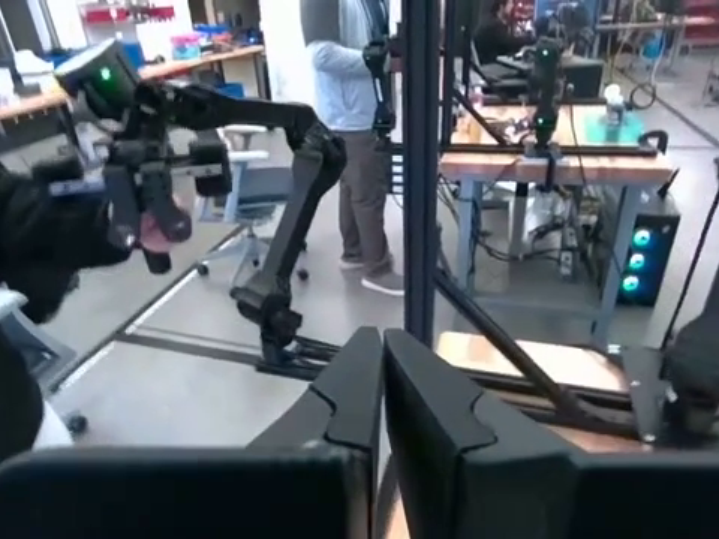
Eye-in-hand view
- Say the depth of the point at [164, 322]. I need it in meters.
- ~2.51m.
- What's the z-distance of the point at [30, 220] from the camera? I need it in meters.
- ~0.50m.
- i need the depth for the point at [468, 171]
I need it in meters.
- ~1.84m.
